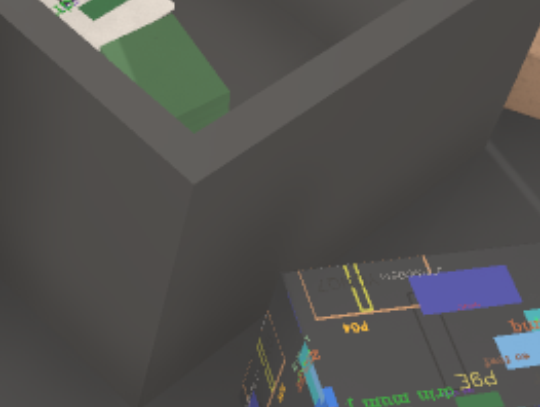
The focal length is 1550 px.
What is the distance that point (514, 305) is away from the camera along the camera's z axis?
0.497 m

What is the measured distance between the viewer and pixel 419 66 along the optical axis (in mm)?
518

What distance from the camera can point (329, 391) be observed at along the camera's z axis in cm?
46.1

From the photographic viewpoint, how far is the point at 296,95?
471mm

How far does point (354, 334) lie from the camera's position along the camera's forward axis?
47.7 cm

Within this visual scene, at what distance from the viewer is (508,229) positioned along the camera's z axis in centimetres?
61.7

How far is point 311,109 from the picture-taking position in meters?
0.470

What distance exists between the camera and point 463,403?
468mm

